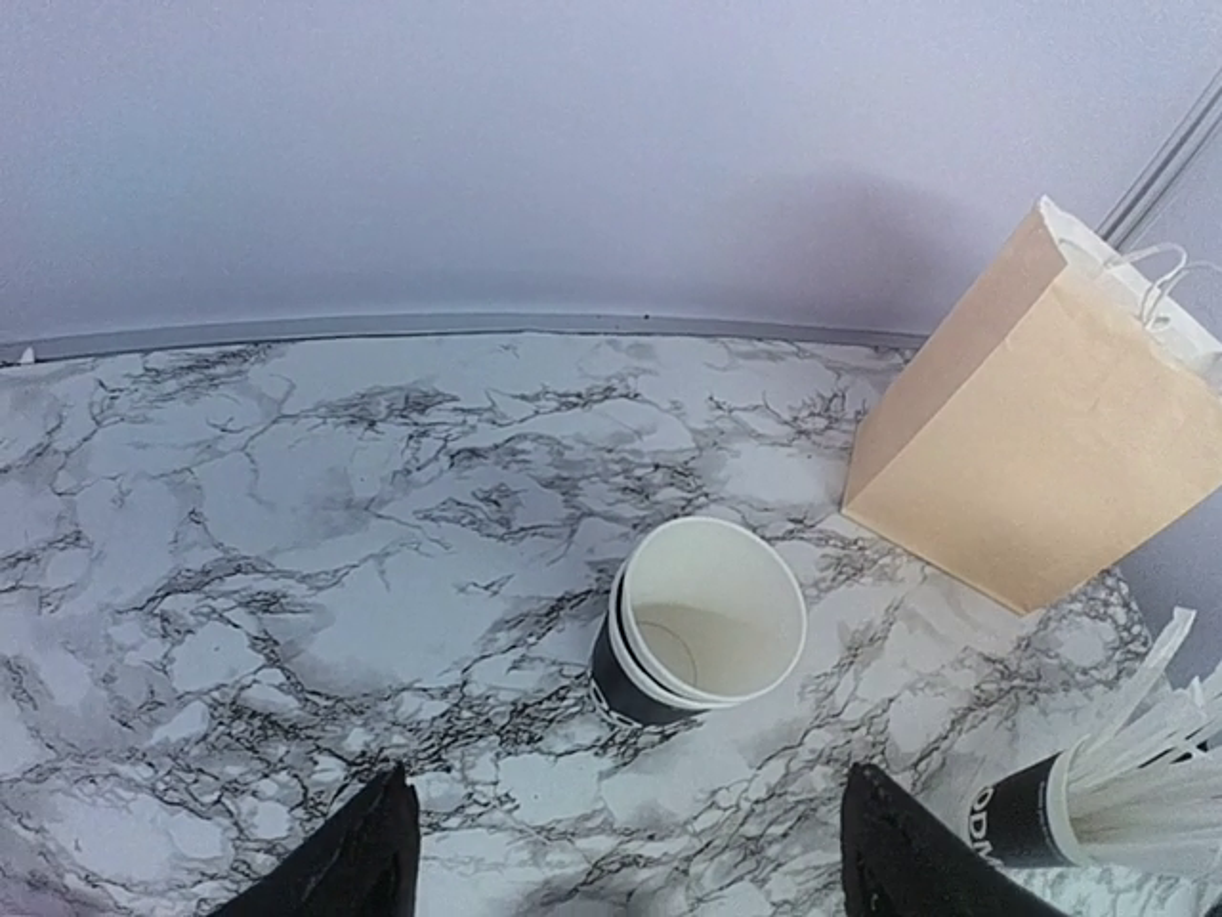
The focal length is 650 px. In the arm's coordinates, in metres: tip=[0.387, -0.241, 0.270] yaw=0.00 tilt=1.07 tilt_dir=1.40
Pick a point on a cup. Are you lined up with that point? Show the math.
Cup: pixel (701, 631)
Where the gripper would land if it went straight down: (488, 845)
Error right in the picture: about 0.107 m
Error up in the picture: about 0.119 m
Picture right, in the arm's axes = (cos(yaw), sin(yaw)) = (cos(0.00), sin(0.00)) = (1.000, 0.000)
Picture up, in the arm's axes = (-sin(yaw), cos(yaw)) = (0.000, 1.000)
Move = error right * picture right + error up * picture up = 0.107 * (1.000, 0.000) + 0.119 * (0.000, 1.000) = (0.107, 0.119) m
New position = tip + move = (0.387, -0.241) + (0.107, 0.119) = (0.494, -0.122) m
Length of the move = sqrt(0.107^2 + 0.119^2) = 0.160 m
Lined up (within 0.02 m)? 0.160 >= 0.02, so no
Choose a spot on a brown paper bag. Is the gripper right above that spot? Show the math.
Brown paper bag: pixel (1045, 434)
Where the gripper would land if it went straight down: (488, 845)
Error right in the picture: about 0.313 m
Error up in the picture: about 0.213 m
Picture right, in the arm's axes = (cos(yaw), sin(yaw)) = (cos(0.00), sin(0.00)) = (1.000, 0.000)
Picture up, in the arm's axes = (-sin(yaw), cos(yaw)) = (0.000, 1.000)
Move = error right * picture right + error up * picture up = 0.313 * (1.000, 0.000) + 0.213 * (0.000, 1.000) = (0.313, 0.213) m
New position = tip + move = (0.387, -0.241) + (0.313, 0.213) = (0.700, -0.028) m
Length of the move = sqrt(0.313^2 + 0.213^2) = 0.379 m
Lined up (within 0.02 m)? 0.379 >= 0.02, so no
